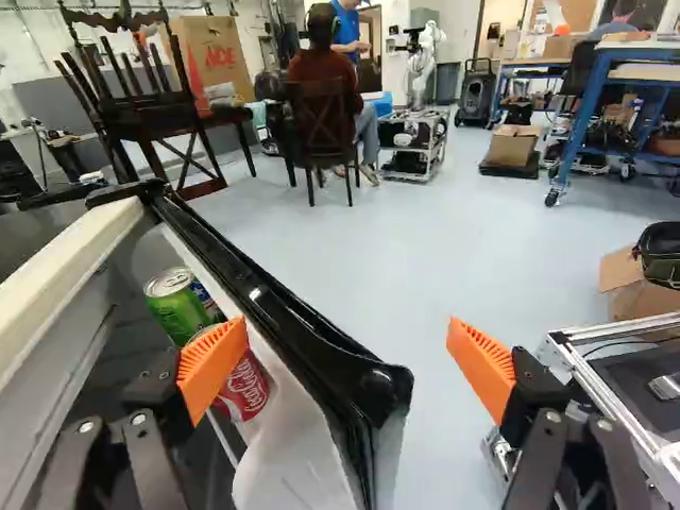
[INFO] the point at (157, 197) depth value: 37.2cm
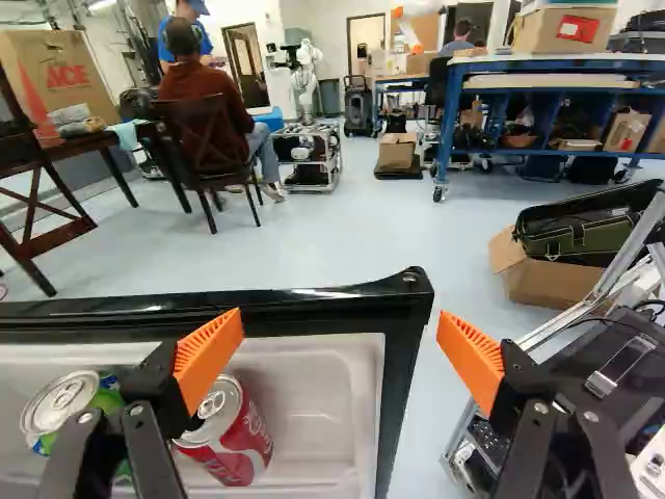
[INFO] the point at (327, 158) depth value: 229.6cm
